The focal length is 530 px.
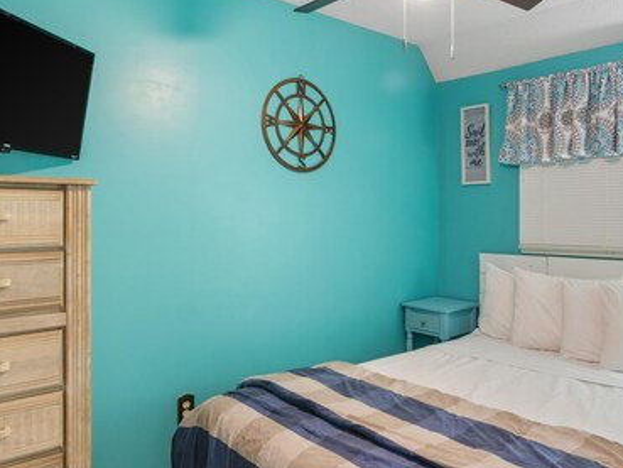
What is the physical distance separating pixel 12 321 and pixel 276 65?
2009 mm

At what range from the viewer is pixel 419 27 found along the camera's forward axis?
355 cm

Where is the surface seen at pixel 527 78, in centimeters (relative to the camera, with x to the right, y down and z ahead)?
(149, -107, 351)

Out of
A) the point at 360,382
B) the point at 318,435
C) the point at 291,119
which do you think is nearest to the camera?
the point at 318,435

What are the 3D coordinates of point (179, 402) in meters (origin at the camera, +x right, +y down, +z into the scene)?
(-0.67, 0.87, 2.78)

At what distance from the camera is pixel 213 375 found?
292 cm

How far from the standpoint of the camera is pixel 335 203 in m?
3.47

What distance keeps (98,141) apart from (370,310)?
6.79 feet

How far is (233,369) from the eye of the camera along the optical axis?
3.00 meters

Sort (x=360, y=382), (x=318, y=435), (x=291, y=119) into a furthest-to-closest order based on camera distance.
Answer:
(x=291, y=119)
(x=360, y=382)
(x=318, y=435)

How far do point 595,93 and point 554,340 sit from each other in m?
1.53

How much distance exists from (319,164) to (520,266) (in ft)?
5.10

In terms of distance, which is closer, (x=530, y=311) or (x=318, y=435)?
(x=318, y=435)

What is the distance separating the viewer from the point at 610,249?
315cm

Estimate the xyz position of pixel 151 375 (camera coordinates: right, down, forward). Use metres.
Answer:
(-0.79, 0.71, 2.70)

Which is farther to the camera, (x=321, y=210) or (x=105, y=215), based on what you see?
(x=321, y=210)

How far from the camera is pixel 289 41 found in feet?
10.5

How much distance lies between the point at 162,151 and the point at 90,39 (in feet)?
1.91

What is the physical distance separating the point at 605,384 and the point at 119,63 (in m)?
2.72

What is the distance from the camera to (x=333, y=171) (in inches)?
136

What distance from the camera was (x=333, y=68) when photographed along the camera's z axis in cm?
343

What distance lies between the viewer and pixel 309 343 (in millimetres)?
3359

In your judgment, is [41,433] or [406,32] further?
[406,32]
